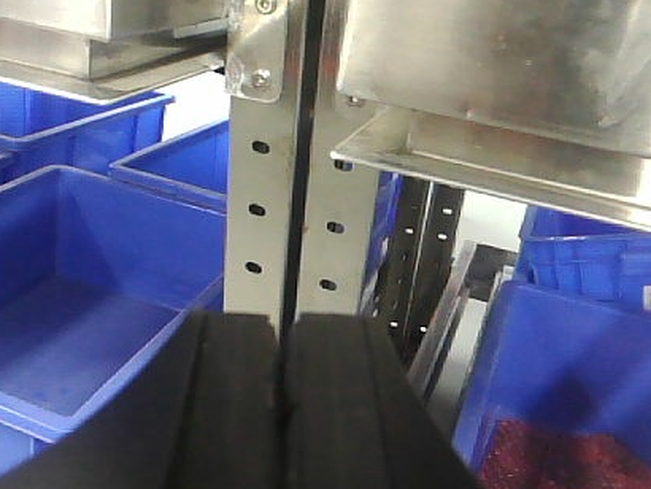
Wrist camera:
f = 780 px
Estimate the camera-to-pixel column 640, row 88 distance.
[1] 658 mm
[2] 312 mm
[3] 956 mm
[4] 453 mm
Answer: 2
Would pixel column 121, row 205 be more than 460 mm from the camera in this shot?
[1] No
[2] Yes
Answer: 2
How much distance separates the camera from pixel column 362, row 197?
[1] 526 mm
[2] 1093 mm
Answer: 1
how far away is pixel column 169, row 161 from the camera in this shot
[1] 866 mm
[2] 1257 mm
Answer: 2
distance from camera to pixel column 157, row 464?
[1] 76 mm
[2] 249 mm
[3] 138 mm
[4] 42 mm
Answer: 1
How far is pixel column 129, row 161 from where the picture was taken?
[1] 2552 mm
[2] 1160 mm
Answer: 2
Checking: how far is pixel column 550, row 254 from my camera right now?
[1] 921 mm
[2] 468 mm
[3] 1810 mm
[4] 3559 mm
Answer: 1
